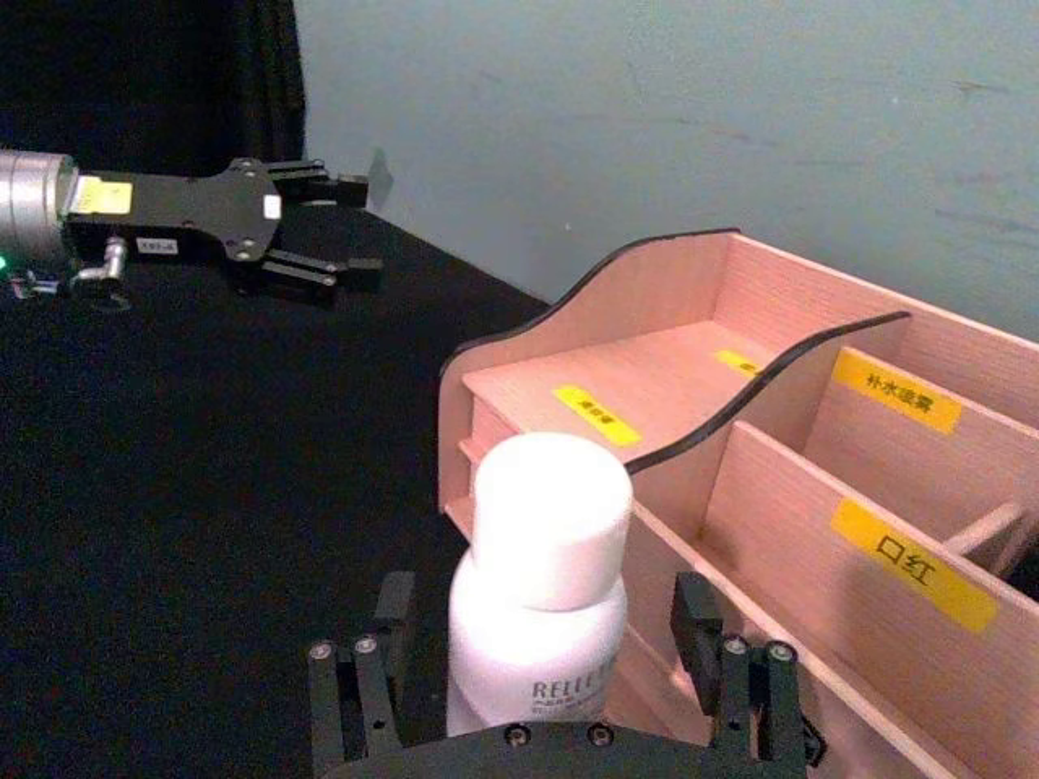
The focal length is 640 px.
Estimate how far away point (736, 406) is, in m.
0.246
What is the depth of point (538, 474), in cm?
14.4
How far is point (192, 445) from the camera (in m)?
0.378
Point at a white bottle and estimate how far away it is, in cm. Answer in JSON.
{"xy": [539, 601], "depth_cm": 13.9}
